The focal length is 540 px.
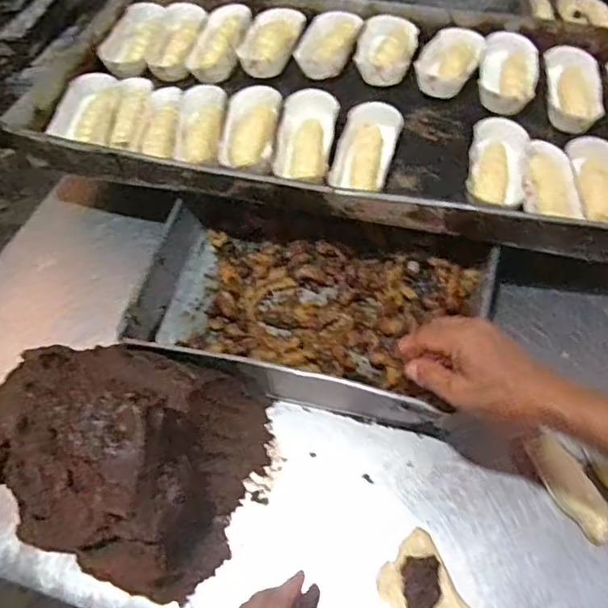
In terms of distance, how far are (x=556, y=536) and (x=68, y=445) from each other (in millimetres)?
431

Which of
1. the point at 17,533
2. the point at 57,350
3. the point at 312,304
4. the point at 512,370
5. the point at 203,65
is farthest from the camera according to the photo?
the point at 203,65

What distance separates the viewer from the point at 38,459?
1.522ft

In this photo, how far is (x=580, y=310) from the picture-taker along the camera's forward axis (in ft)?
2.005

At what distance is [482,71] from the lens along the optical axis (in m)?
0.746

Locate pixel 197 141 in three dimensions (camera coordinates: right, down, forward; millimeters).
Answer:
(-130, -201, 687)

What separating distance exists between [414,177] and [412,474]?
1.097 ft

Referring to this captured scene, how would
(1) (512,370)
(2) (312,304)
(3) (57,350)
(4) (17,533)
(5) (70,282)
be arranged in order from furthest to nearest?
(5) (70,282)
(2) (312,304)
(3) (57,350)
(4) (17,533)
(1) (512,370)

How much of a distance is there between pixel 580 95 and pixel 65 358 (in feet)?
2.306

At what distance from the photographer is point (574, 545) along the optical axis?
1.546ft

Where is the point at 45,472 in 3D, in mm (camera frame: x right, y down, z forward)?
(-211, 139, 464)

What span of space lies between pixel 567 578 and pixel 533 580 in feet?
0.100

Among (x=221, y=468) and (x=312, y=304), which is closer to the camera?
(x=221, y=468)

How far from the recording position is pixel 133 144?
70.6cm

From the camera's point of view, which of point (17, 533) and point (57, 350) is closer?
point (17, 533)

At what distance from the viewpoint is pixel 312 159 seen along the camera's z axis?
644 millimetres

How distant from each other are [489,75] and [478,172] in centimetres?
19.2

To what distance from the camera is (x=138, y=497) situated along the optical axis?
442mm

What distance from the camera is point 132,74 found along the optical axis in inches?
31.72

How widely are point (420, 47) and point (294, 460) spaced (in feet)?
1.989

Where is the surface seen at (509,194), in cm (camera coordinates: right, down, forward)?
(23.8, -12.6, 61.1)

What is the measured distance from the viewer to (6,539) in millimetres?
527
